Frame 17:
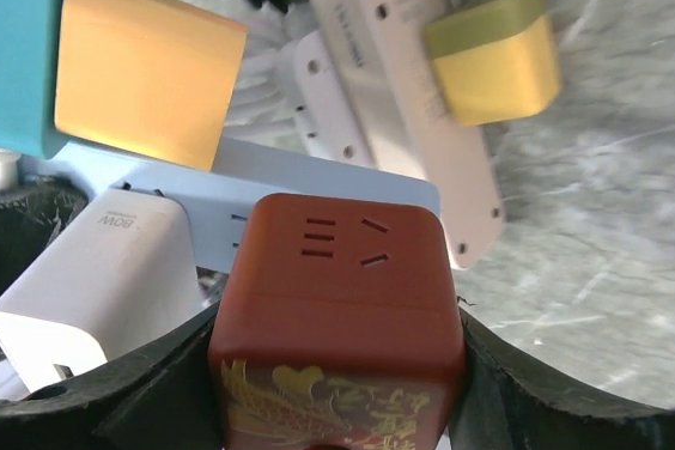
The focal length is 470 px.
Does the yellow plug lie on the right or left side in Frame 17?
Right.
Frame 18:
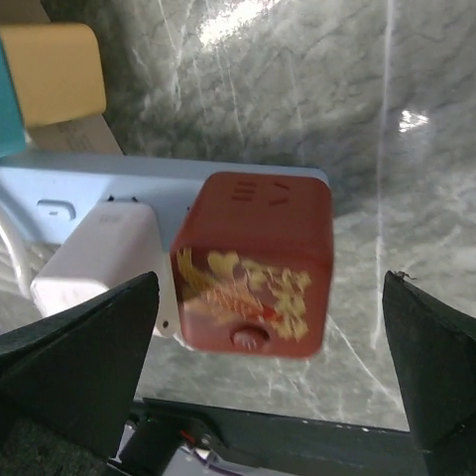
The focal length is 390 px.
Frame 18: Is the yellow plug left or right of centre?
Left.
